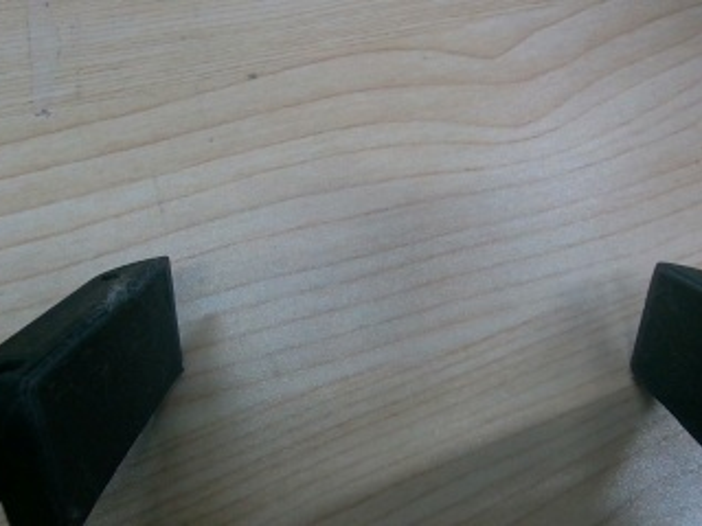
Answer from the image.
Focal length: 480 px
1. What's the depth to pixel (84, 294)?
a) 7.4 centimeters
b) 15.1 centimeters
a
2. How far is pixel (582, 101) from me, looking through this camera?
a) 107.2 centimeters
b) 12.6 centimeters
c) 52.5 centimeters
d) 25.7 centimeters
b
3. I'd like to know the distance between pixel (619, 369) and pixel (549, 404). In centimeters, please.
1.7 centimeters.
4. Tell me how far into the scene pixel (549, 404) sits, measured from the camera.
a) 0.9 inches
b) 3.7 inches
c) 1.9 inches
b
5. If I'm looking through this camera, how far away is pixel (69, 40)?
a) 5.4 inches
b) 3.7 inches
a
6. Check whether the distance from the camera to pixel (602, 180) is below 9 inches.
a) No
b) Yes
b
